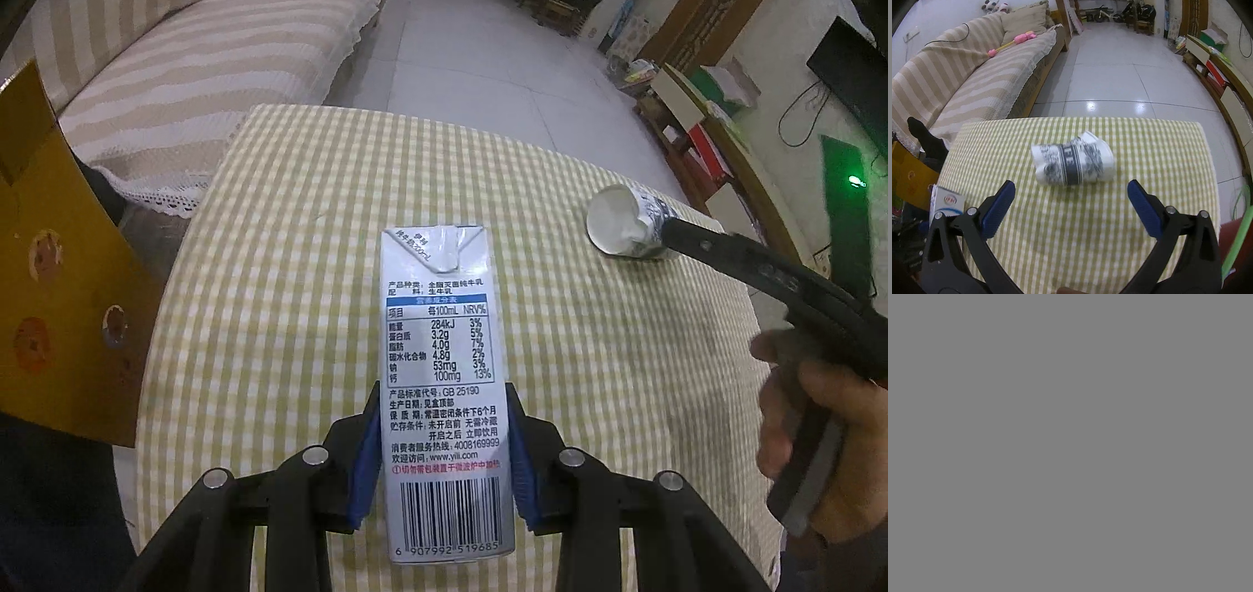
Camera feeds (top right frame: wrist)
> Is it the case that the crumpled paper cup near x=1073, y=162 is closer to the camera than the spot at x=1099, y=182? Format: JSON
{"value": true}
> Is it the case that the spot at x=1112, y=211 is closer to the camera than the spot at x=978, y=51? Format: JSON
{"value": true}
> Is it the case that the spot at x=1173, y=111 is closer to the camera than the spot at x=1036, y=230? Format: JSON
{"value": false}
